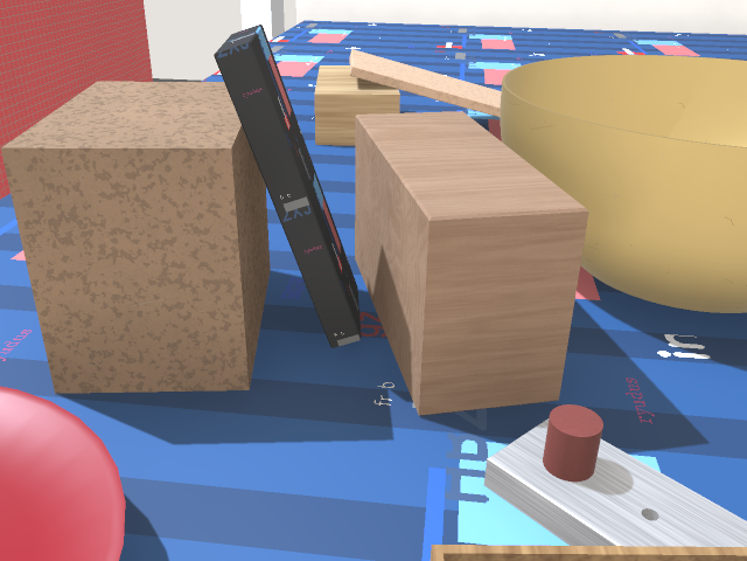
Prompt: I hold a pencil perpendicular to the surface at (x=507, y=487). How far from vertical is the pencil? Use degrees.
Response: 90

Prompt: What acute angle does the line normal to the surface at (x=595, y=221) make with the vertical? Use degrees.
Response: 67

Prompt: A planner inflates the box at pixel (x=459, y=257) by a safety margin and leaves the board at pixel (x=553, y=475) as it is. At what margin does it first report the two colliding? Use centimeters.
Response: 1.7

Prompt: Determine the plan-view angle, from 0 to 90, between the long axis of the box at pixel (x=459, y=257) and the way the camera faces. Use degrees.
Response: 12

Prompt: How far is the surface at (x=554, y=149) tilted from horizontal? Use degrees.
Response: 84

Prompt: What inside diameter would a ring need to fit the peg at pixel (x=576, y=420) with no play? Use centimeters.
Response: 1.4

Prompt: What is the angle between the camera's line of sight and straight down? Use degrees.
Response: 63

